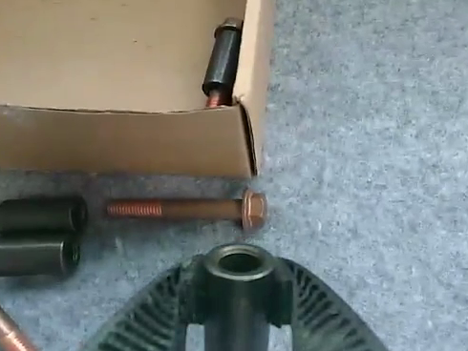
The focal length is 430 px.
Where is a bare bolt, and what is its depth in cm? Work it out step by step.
Pixel: (185, 210)
Endpoints: (107, 210), (265, 210)
Span in the image = 265 - 107 = 158 px
Physical span: about 7.3 cm
Distance = focal length * physical span / span in the image = 430 * 7.3 / 158 = 19.9 cm
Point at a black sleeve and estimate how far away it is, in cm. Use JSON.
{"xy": [230, 329], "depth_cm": 11.3}
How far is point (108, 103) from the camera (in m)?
0.241
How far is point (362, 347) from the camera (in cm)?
9.1
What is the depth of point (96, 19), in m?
0.261
